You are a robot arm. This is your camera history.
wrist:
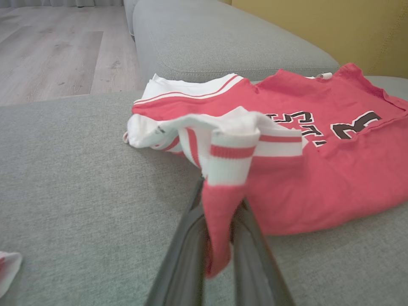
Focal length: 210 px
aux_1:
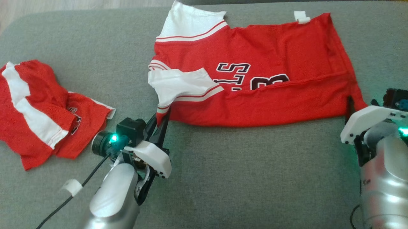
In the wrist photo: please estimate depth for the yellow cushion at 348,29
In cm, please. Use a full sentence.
The yellow cushion at 348,29 lies at roughly 61.0 cm from the camera.
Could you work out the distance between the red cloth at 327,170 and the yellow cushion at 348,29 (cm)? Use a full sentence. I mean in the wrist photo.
The distance separating the red cloth at 327,170 and the yellow cushion at 348,29 is roughly 69.8 cm.
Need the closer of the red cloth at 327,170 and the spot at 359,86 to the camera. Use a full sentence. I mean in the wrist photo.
Between the red cloth at 327,170 and the spot at 359,86, the one that comes first in depth is the red cloth at 327,170.
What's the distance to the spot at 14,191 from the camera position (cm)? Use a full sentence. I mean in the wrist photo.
The spot at 14,191 lies at roughly 15.6 cm from the camera.
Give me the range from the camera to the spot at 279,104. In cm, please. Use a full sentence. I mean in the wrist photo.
The spot at 279,104 appears at a camera distance of 26.3 cm.
